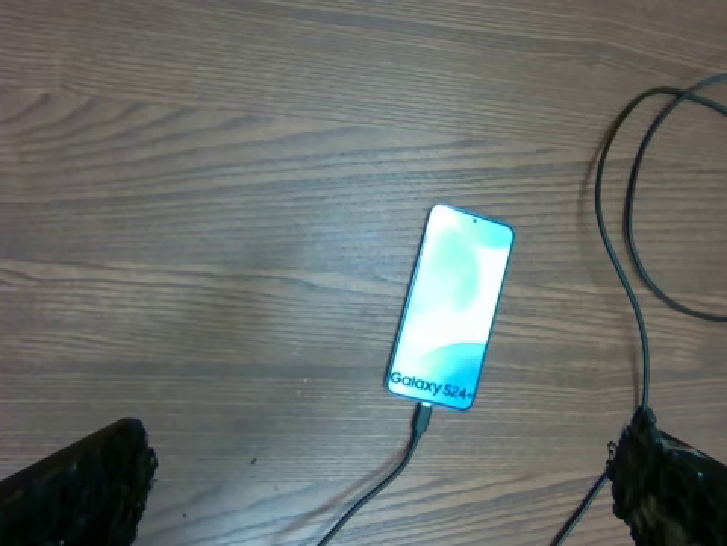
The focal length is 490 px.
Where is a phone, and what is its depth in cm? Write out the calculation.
Location: (467, 244)
Edges: (426, 400), (474, 213)
Apparent span = √((474 - 426)² + (400 - 213)²) = 193 px
Real span ≈ 15.7 cm
Distance from the camera = focal length · real span / apparent span = 490 · 15.7 / 193 = 39.9 cm
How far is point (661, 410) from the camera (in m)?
0.45
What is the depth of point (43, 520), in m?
0.07
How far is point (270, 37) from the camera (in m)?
0.39
